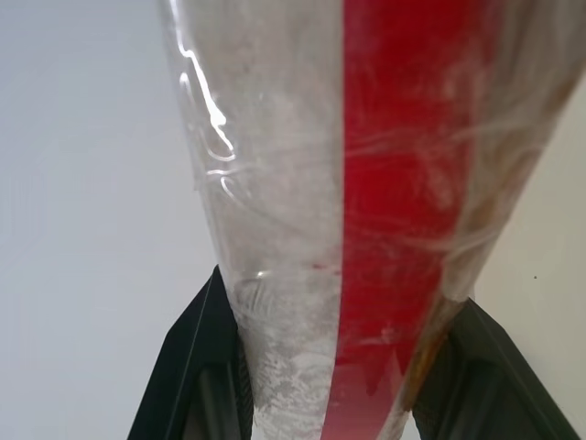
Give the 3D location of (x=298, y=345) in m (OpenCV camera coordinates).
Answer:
(0.001, 0.022, 0.065)

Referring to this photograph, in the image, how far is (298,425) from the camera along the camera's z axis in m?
0.074

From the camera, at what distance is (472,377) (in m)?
0.064

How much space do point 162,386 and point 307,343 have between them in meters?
0.025

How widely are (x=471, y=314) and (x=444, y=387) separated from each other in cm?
1.5

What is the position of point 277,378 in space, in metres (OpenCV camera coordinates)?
(-0.003, 0.030, 0.069)

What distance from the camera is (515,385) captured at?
0.061 meters

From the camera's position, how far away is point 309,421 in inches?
2.85

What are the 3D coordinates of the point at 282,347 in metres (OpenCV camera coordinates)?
(-0.002, 0.023, 0.066)

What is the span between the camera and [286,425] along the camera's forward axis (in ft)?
0.246

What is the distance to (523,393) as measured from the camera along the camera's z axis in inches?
2.37

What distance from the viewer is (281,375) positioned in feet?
0.225

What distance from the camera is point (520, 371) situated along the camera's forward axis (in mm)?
63

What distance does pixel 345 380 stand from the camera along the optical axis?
6.6cm
